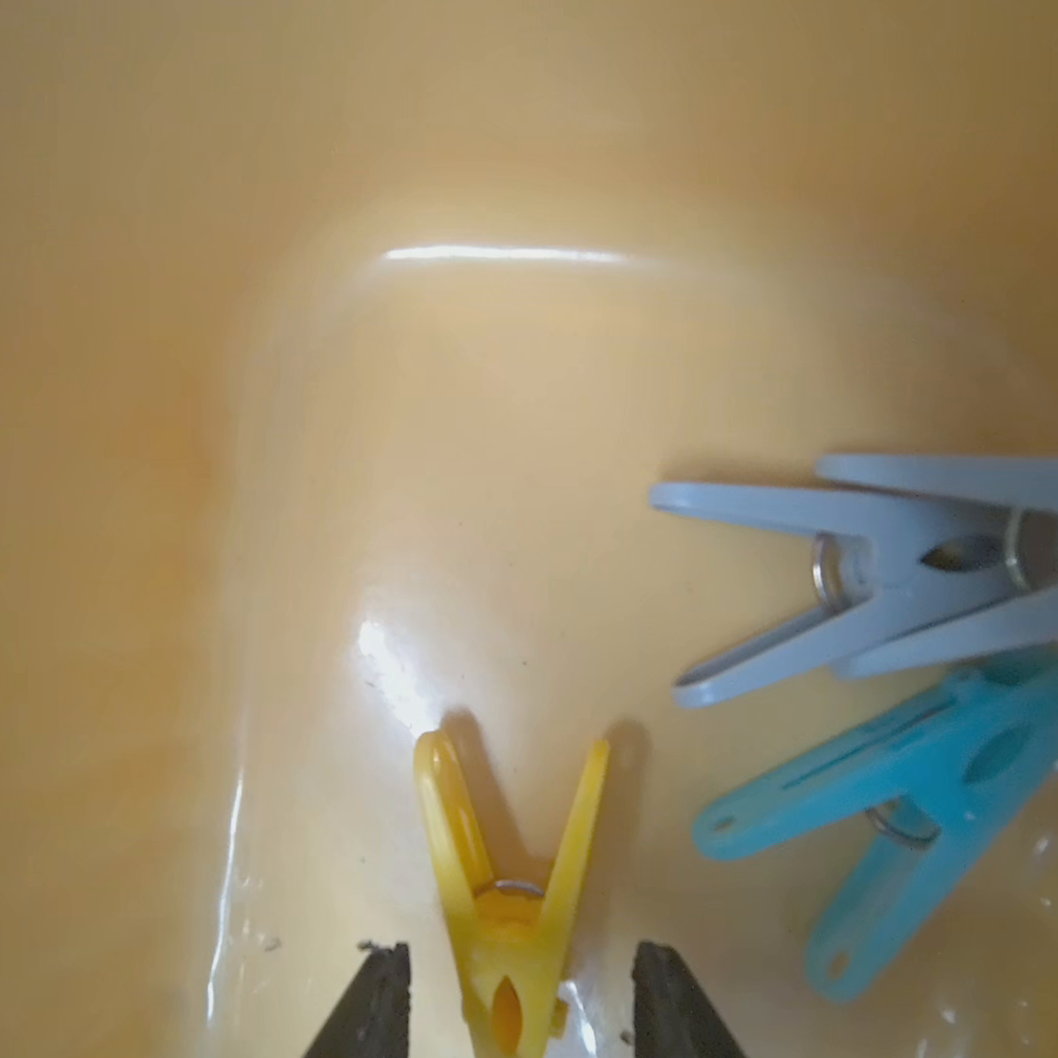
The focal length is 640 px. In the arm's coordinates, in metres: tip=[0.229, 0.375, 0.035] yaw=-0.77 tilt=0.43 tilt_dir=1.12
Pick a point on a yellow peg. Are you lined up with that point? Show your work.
Yellow peg: at (503, 954)
Going straight down, the gripper lands at: (530, 951)
Gap right in the picture: about -0.004 m
Gap up in the picture: about -0.001 m
Picture right, in the arm's axes = (cos(yaw), sin(yaw)) = (cos(-0.77), sin(-0.77)) = (0.718, -0.696)
Picture up, in the arm's axes = (-sin(yaw), cos(yaw)) = (0.696, 0.718)
Move = gap right * picture right + gap up * picture up = -0.004 * (0.718, -0.696) + (-0.001) * (0.696, 0.718) = (-0.004, 0.002) m
Target = tip + move = (0.229, 0.375) + (-0.004, 0.002) = (0.225, 0.377) m
Length of the move = sqrt((-0.004)^2 + 0.002^2) = 0.004 m
Lined up (within 0.02 m)? 0.004 < 0.02, so yes
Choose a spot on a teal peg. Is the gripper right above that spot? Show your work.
Teal peg: at (919, 804)
Going straight down, the gripper lands at: (530, 951)
Gap right in the picture: about 0.056 m
Gap up in the picture: about 0.025 m
Picture right, in the arm's axes = (cos(yaw), sin(yaw)) = (cos(-0.77), sin(-0.77)) = (0.718, -0.696)
Picture up, in the arm's axes = (-sin(yaw), cos(yaw)) = (0.696, 0.718)
Move = gap right * picture right + gap up * picture up = 0.056 * (0.718, -0.696) + 0.025 * (0.696, 0.718) = (0.058, -0.021) m
Target = tip + move = (0.229, 0.375) + (0.058, -0.021) = (0.287, 0.354) m
Length of the move = sqrt(0.058^2 + (-0.021)^2) = 0.062 m
Lined up (within 0.02 m)? 0.062 >= 0.02, so no
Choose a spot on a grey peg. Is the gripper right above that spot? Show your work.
Grey peg: at (1021, 557)
Going straight down, the gripper lands at: (530, 951)
Gap right in the picture: about 0.065 m
Gap up in the picture: about 0.057 m
Picture right, in the arm's axes = (cos(yaw), sin(yaw)) = (cos(-0.77), sin(-0.77)) = (0.718, -0.696)
Picture up, in the arm's axes = (-sin(yaw), cos(yaw)) = (0.696, 0.718)
Move = gap right * picture right + gap up * picture up = 0.065 * (0.718, -0.696) + 0.057 * (0.696, 0.718) = (0.086, -0.004) m
Target = tip + move = (0.229, 0.375) + (0.086, -0.004) = (0.315, 0.371) m
Length of the move = sqrt(0.086^2 + (-0.004)^2) = 0.086 m
Lined up (within 0.02 m)? 0.086 >= 0.02, so no
